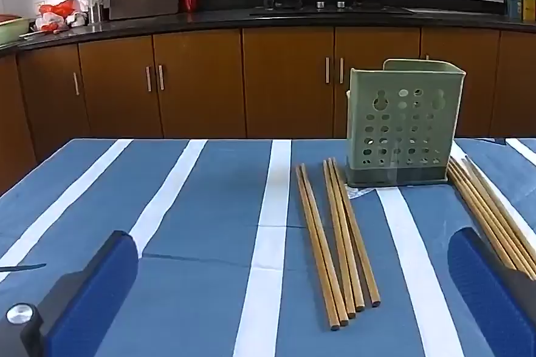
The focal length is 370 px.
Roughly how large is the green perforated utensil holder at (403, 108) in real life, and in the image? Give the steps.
Physical size ≈ 15.2 cm
Edge pixels: (404, 184), (407, 59)
Apparent size = √((407 - 404)² + (184 - 59)²) = 125 px
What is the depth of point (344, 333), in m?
0.234
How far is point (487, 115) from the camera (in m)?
1.619
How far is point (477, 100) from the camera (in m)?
1.589
